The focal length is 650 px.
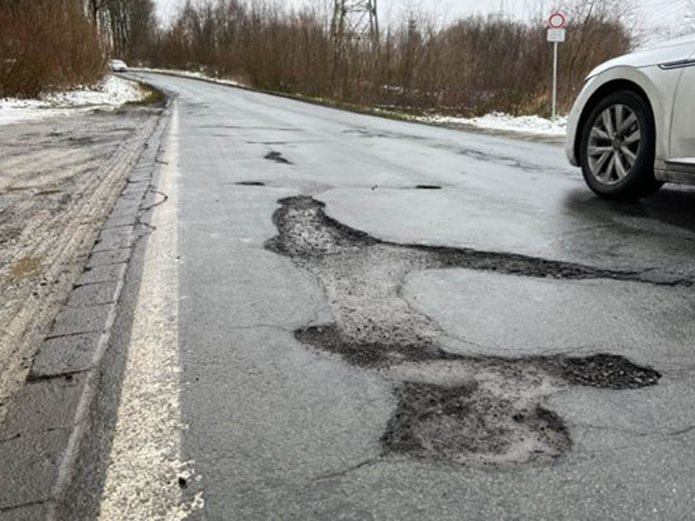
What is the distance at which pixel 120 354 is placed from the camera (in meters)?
2.50

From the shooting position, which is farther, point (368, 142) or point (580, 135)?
point (368, 142)

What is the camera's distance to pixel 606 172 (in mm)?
5388

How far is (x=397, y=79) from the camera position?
82.2 ft

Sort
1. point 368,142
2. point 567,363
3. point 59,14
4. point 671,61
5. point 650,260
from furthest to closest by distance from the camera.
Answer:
1. point 59,14
2. point 368,142
3. point 671,61
4. point 650,260
5. point 567,363

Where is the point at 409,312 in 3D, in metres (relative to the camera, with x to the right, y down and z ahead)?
(0.28, 0.23, 2.93)

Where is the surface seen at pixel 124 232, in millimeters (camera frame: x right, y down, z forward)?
(-1493, -185, 4365)

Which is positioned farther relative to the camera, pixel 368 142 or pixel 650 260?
pixel 368 142

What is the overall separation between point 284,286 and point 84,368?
114cm

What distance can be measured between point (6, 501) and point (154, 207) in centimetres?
376

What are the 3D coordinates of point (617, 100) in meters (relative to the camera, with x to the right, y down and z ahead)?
(2.13, -1.26, 5.18)

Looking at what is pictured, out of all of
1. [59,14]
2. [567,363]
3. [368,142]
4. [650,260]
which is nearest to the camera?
[567,363]

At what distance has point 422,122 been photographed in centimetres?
1650

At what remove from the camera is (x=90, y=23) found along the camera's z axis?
27.3 meters

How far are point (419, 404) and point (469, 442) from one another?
0.85 ft

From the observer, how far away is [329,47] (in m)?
30.6

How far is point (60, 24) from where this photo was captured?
22.9 metres

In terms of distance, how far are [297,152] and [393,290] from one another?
5995 mm

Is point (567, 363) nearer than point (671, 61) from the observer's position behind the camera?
Yes

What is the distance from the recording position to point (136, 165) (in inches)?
296

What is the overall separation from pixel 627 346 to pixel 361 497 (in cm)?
143

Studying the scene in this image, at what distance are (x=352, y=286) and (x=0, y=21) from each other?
19.6 meters

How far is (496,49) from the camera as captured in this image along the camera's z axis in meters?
21.3
